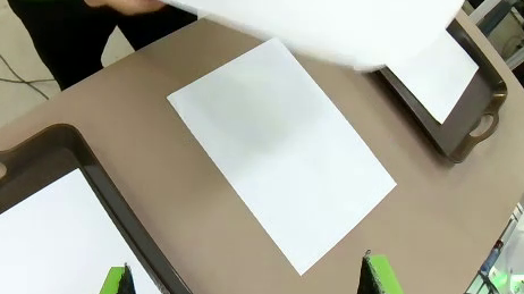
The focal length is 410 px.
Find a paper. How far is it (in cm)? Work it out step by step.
Pixel: (280, 143)
Endpoints: (222, 66), (349, 231)
Span in the image = √((349 − 222)² + (231 − 66)²) = 208 px
Physical span ≈ 29.5 cm
Distance = focal length × physical span / span in the image = 410 × 29.5 / 208 = 58.1 cm
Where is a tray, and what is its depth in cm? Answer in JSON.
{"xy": [57, 150], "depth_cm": 48.5}
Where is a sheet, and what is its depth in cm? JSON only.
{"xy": [439, 73], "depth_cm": 68.3}
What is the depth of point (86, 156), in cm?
47.9
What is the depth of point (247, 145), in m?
0.553
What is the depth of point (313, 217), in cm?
53.6
